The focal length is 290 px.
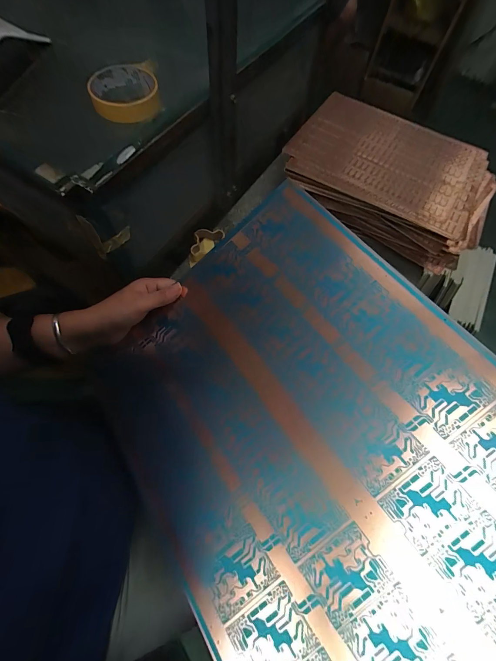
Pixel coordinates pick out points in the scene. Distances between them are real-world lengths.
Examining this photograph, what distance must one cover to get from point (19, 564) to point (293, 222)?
0.509 metres

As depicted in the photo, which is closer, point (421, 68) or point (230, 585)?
point (230, 585)

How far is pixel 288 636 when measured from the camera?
252mm

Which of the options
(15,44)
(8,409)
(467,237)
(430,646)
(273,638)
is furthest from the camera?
(467,237)

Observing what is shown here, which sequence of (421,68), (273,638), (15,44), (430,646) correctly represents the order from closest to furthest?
(430,646) < (273,638) < (15,44) < (421,68)

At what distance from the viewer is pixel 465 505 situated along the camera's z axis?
254mm

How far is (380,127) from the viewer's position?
23.98 inches

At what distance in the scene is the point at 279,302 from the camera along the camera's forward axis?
343 millimetres

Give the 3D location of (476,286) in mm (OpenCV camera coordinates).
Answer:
(672, -130, 859)

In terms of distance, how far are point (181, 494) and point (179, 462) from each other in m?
0.032

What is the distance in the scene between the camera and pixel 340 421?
29.7 cm

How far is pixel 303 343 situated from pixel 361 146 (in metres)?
0.465

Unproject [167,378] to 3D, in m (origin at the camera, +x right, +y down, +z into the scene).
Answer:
(-0.099, 0.058, 0.357)

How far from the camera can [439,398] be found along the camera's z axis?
27.8 cm

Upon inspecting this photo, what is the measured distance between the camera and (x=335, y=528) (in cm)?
27.4

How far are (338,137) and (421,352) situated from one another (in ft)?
1.666

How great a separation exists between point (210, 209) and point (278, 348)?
0.342 m

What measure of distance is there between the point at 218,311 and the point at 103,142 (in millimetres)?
352

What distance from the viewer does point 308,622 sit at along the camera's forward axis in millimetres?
253

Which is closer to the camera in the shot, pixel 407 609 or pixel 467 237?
pixel 407 609

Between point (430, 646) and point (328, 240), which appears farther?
point (328, 240)

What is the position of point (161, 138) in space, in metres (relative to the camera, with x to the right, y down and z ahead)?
(-0.112, -0.249, 0.378)

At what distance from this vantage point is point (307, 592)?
261mm
